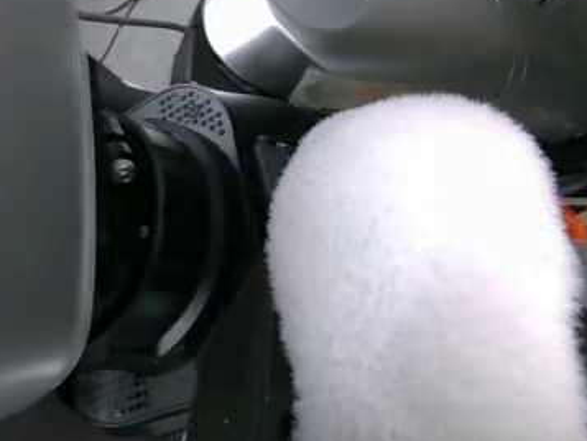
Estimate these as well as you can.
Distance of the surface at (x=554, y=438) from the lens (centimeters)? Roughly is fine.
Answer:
6 cm
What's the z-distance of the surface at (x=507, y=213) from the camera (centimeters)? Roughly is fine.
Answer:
6 cm
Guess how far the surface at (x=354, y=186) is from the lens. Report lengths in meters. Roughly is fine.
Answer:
0.07 m
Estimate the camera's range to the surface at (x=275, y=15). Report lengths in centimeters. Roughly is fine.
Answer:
26 cm
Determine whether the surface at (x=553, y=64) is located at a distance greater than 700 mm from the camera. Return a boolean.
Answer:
false
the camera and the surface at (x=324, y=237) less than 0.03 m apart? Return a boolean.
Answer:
false
